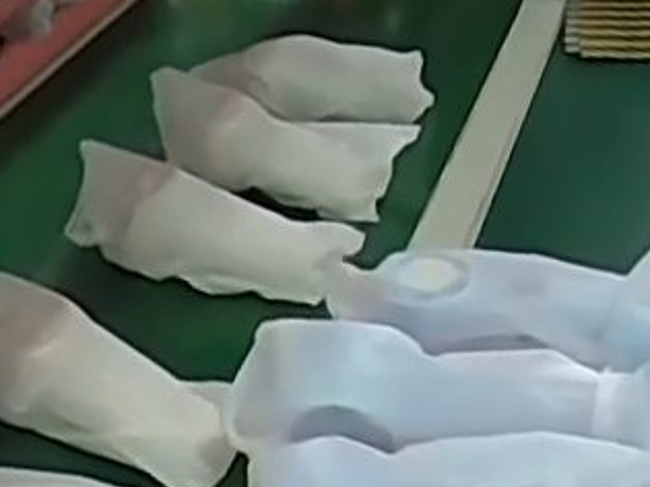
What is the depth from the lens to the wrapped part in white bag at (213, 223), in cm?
82.0
